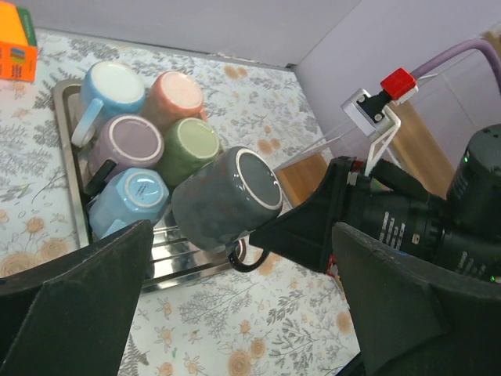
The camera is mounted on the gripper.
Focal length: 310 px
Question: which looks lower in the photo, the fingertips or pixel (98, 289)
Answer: pixel (98, 289)

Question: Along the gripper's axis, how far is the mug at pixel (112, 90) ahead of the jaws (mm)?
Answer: 289 mm

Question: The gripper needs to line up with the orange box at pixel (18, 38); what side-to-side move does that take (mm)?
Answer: 290 mm left

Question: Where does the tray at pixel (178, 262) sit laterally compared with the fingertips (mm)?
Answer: 101 mm left

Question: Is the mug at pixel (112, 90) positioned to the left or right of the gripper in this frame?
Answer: left

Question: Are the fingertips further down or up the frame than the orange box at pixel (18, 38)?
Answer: down

